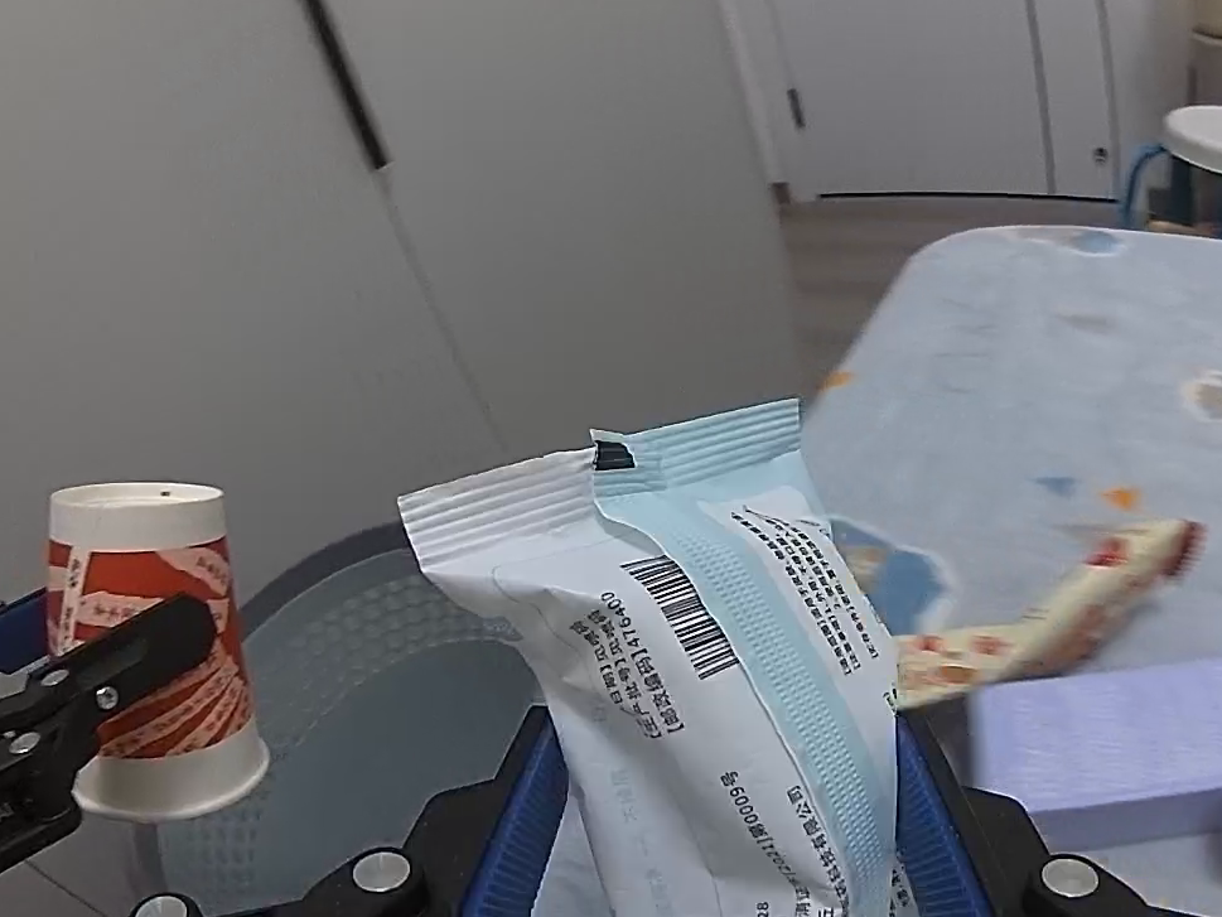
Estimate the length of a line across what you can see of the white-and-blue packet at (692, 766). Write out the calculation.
Real size ≈ 5.1 cm
Endpoints: (581, 814), (896, 680)
Apparent size = √((896 − 581)² + (814 − 680)²) = 342 px
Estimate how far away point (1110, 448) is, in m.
0.323
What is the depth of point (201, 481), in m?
0.418
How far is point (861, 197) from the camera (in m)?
1.855
